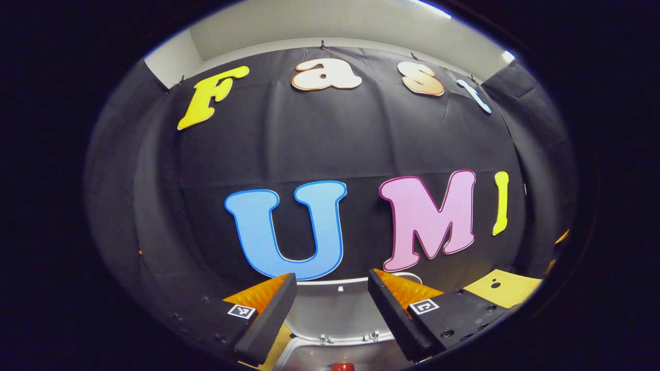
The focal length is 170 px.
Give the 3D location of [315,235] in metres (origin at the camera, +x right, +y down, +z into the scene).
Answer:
(-0.036, 0.130, 0.394)

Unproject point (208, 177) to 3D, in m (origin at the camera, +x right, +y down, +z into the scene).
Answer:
(-0.352, -0.041, 0.379)

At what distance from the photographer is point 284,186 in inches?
15.54

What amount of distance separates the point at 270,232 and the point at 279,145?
0.836 ft

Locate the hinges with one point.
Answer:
[372, 337]

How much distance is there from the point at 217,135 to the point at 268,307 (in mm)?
511

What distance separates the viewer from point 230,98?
1.295ft

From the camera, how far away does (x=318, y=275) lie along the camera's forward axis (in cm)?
39.4

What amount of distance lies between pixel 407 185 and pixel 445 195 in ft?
0.485

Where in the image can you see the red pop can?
(342, 366)

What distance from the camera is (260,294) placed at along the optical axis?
0.088 m

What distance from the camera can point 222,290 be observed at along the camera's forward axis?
15.26 inches

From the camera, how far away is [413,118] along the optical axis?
1.396 ft

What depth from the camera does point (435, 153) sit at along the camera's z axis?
0.423 m

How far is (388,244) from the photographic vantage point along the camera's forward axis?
40.7 cm

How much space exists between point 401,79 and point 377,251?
673mm
